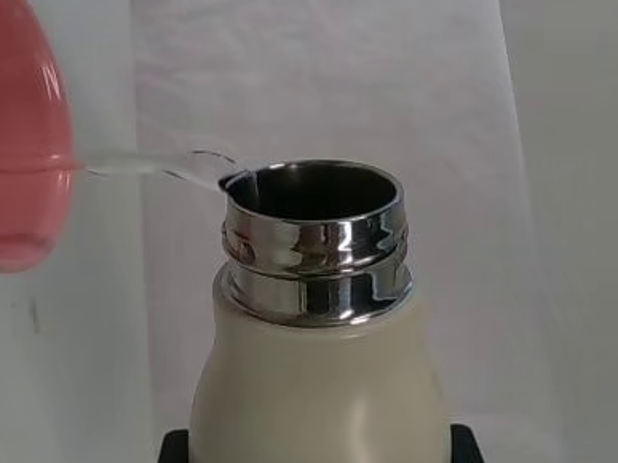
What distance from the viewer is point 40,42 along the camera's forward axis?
152mm

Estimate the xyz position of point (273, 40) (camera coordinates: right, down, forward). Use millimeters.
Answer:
(-31, -166, 551)

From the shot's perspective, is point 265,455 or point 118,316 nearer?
point 265,455

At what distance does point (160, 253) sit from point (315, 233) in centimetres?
41.4

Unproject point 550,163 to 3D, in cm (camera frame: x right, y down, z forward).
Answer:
(30.0, -8.4, 78.9)

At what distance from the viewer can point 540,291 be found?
513 mm

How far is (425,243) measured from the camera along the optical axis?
0.513 m

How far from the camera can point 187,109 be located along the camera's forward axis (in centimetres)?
54.6

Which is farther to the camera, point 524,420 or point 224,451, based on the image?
point 524,420

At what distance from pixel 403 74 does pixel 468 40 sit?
6.3 centimetres

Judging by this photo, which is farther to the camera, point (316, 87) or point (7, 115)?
point (316, 87)

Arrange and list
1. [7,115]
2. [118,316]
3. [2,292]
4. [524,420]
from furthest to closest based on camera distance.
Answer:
[524,420] > [118,316] > [2,292] > [7,115]

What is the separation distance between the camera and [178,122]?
54.5 centimetres

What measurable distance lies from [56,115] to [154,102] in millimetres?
405

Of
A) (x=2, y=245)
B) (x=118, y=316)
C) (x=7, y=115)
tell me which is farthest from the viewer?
(x=118, y=316)

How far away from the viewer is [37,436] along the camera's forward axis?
0.286m

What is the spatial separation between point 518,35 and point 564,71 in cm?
7.5

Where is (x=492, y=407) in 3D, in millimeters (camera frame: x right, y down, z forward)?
(143, 138, 489)

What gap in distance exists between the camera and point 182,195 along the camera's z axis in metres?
0.535

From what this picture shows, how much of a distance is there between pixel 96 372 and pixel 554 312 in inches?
22.58

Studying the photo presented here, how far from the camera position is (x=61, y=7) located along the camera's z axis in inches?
14.32

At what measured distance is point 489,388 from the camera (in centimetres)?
49.2

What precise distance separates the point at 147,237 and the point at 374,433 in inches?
16.49
